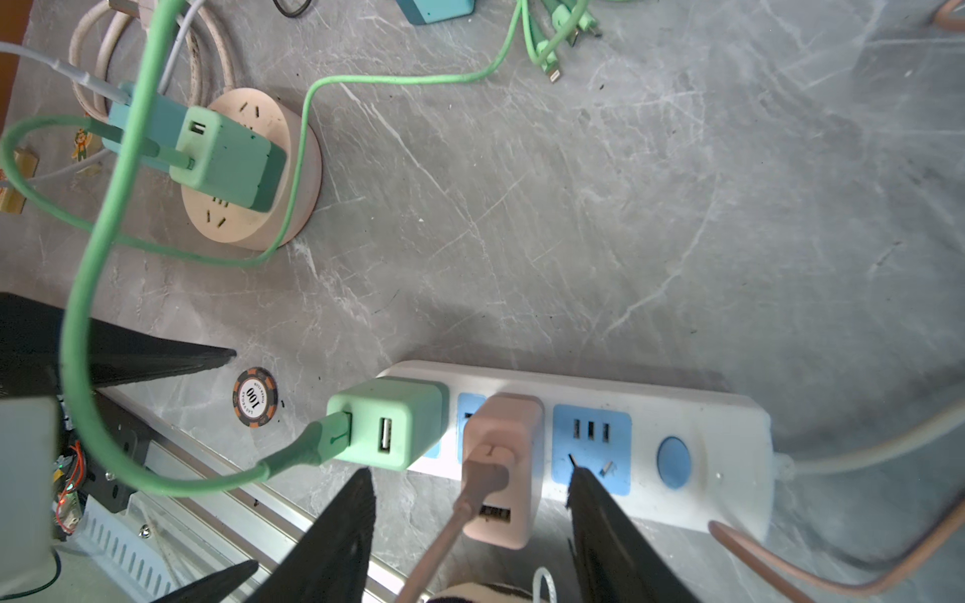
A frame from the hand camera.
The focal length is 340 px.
Q1. For alignment with the white power strip @ (698, 453), would you move the gripper left or right?
A1. right

Q2. What's the approach-axis offset to the white power strip @ (698, 453) from the fingertips?
A2. around 3.7 cm

